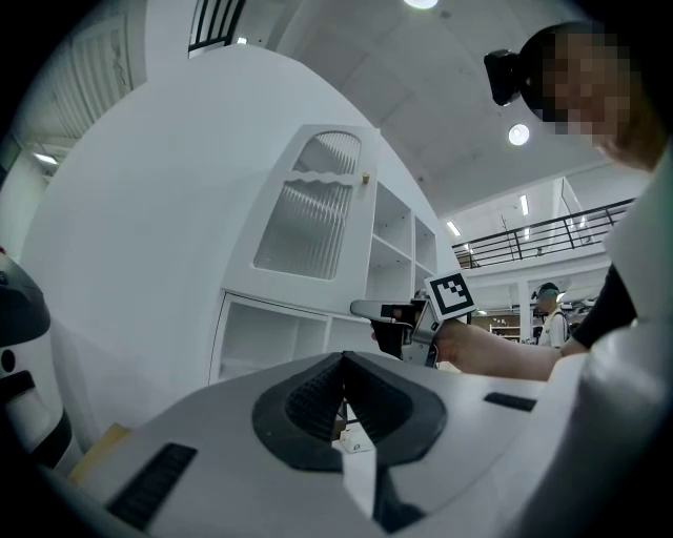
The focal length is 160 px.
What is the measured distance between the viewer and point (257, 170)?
0.612 m

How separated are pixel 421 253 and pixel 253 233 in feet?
3.269

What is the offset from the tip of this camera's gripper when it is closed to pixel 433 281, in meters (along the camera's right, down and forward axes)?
(0.127, -0.038, 0.098)

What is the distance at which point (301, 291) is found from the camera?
30.5 cm

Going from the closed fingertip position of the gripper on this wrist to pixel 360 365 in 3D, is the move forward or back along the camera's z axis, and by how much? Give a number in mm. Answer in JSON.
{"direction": "back", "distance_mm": 23}

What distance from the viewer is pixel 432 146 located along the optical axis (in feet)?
11.342

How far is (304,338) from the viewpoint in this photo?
0.526 meters

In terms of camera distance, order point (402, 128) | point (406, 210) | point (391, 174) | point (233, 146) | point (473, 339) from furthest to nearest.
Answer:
point (402, 128)
point (391, 174)
point (406, 210)
point (233, 146)
point (473, 339)

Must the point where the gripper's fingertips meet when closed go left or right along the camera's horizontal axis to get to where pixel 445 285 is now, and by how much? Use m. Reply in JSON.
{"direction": "right", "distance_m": 0.142}

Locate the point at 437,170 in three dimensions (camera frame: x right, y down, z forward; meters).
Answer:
(2.992, -3.032, 3.893)

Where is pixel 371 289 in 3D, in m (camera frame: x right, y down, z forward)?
(0.180, 0.105, 0.862)

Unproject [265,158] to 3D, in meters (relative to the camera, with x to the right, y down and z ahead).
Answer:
(-0.359, -0.550, 0.640)

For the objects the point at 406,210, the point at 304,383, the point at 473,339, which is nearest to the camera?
the point at 304,383

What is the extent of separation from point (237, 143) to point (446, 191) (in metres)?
5.656

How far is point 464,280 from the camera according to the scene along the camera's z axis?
0.639ft

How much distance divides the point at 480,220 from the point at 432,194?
6.390 feet

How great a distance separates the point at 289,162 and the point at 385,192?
0.511 m

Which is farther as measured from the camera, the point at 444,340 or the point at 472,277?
the point at 472,277

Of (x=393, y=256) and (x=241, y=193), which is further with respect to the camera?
(x=393, y=256)

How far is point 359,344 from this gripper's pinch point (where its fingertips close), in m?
0.746

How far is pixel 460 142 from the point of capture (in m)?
3.055

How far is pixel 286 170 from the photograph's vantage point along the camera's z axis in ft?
1.352

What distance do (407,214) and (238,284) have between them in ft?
2.855

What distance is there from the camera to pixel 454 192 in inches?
161.14

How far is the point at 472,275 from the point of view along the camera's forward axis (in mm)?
3551

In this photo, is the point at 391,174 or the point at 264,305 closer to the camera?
the point at 264,305

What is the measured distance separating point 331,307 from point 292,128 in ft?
3.509
